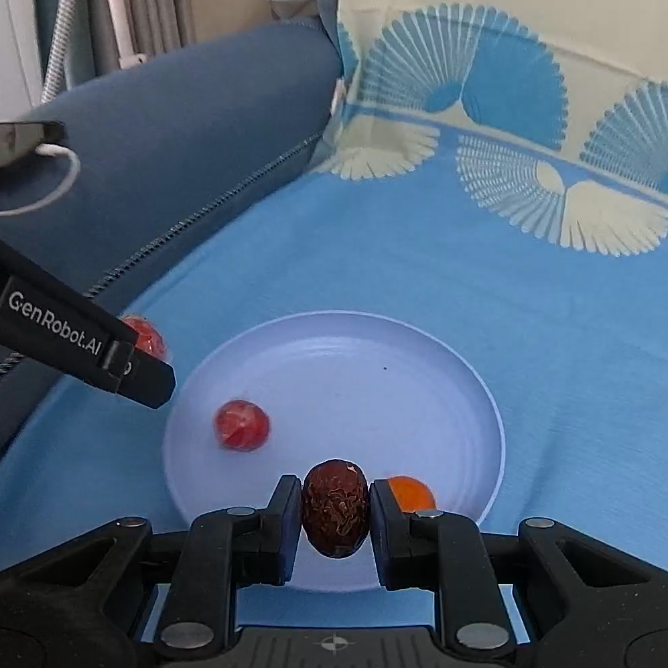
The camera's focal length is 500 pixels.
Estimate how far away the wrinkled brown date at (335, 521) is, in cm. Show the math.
Physical size ≈ 2.7 cm
Edge pixels: (335, 459), (335, 557)
Apparent size = 557 − 459 = 98 px
Depth = focal length × physical size / apparent size = 500 × 2.7 / 98 = 13.8 cm
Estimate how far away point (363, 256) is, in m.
0.439
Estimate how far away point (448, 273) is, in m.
0.421
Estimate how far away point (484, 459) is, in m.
0.277
